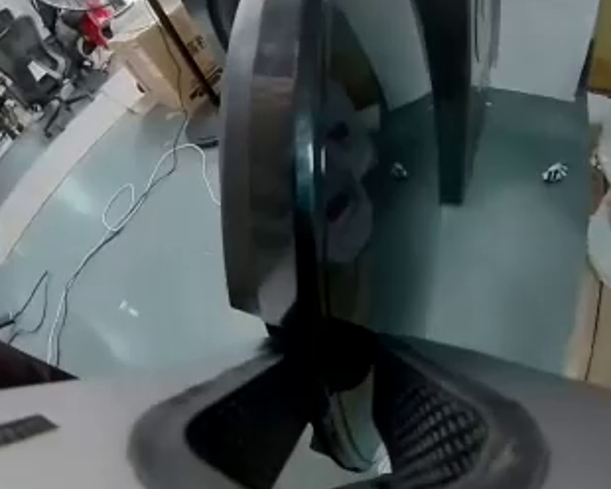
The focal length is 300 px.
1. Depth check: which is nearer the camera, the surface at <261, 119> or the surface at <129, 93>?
It's the surface at <261, 119>.
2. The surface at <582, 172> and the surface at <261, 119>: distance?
My estimate is 92.5 cm.
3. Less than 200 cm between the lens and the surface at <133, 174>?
yes
